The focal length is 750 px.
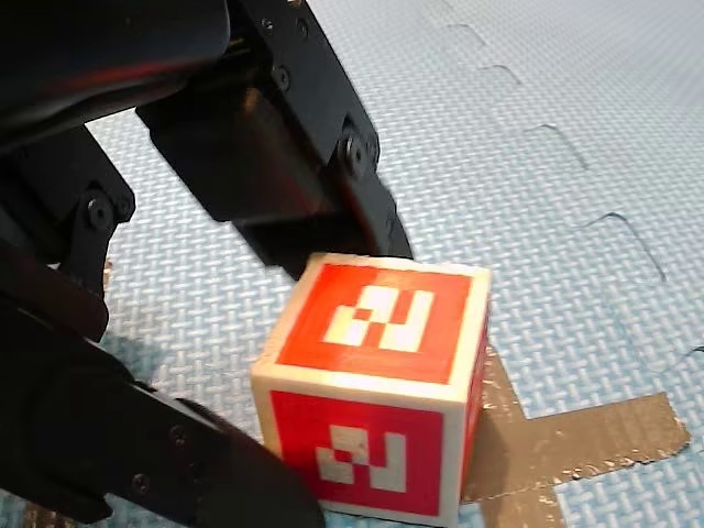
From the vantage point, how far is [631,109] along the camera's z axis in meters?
0.255

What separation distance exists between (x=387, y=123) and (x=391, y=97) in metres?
0.022

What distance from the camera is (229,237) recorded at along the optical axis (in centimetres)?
20.9

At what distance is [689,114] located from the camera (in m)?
0.250

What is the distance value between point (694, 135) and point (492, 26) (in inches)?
4.91

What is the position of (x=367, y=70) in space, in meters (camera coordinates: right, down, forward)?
(0.025, -0.092, 0.289)

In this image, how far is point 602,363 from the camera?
6.38 inches

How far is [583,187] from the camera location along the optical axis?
0.216 m

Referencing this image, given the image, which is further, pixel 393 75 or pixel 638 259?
pixel 393 75

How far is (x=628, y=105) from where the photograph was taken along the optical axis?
0.258 metres

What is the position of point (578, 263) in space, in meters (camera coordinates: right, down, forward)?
(0.073, -0.009, 0.189)

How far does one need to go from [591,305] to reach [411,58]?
0.160m

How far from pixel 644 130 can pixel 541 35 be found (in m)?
0.095

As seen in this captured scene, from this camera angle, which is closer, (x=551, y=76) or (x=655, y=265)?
(x=655, y=265)

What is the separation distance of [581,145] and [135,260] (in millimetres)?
152

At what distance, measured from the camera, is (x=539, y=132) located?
24.1cm

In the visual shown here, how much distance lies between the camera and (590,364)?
162 millimetres

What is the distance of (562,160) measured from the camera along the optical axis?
228 mm

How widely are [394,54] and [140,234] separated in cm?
14.9

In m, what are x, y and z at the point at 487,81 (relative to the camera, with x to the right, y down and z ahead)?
(0.071, -0.085, 0.274)

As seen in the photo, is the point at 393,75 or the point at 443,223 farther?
the point at 393,75
